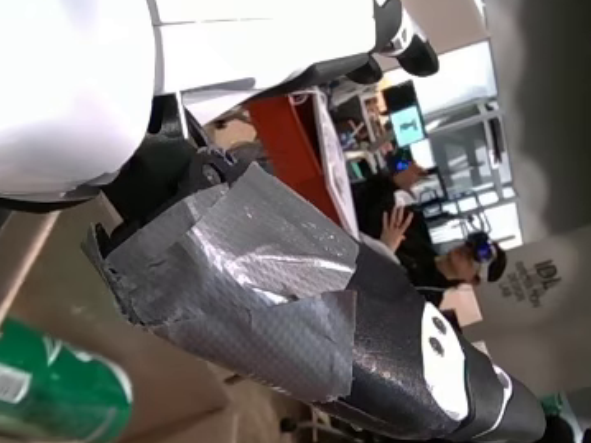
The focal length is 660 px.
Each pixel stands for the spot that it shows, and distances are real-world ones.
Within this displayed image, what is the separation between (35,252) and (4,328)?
50mm

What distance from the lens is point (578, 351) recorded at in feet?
15.629

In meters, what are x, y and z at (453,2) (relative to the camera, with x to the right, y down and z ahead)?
(0.376, -0.520, 1.575)

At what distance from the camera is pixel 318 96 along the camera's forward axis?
1.473 m

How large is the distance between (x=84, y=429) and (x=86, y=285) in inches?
2.96

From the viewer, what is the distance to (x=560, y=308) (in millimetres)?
4883

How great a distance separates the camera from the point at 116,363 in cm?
37.5

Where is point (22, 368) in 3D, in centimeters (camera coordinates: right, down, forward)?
(-12.0, 6.4, 28.3)

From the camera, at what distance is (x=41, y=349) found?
29.9 cm

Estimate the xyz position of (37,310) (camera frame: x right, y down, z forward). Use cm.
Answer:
(-13.8, 4.8, 34.7)

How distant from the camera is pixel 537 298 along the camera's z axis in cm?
496.2

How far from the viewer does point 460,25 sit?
5.082 feet

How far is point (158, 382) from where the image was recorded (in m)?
0.389

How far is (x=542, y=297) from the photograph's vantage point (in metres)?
4.958
